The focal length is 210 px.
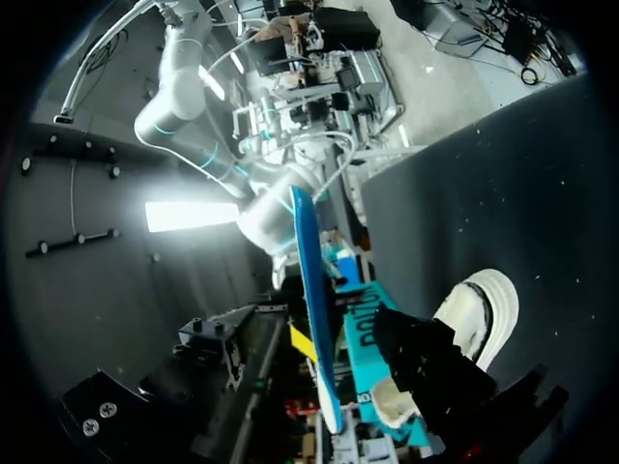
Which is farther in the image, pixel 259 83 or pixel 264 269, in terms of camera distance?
pixel 264 269

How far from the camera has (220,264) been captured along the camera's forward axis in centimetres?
392.7

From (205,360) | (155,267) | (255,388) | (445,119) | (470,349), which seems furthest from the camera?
(255,388)

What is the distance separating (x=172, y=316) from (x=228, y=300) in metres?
1.703

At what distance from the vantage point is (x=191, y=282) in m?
2.963

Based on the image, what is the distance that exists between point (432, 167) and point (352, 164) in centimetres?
114.1

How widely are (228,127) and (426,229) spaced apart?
213.64 inches

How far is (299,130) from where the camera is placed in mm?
3391

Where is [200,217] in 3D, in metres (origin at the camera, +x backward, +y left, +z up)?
(-2.747, 1.733, 0.296)

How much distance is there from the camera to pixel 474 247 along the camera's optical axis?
7.04 inches

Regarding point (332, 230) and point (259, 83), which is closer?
point (332, 230)

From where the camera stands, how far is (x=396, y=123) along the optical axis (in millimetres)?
1588

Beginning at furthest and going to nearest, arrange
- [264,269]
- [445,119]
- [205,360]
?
[264,269]
[445,119]
[205,360]

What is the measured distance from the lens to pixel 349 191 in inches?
51.26

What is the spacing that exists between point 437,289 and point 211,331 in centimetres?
32.0

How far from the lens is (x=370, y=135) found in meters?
2.254

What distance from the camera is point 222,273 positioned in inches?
156.02

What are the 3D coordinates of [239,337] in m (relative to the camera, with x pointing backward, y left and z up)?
(-0.085, 0.036, -0.048)

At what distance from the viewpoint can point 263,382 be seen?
316.0 cm

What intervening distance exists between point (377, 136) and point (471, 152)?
234.1cm

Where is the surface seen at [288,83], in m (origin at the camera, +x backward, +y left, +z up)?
(-3.638, 0.598, 3.480)

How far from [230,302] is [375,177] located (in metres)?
4.332
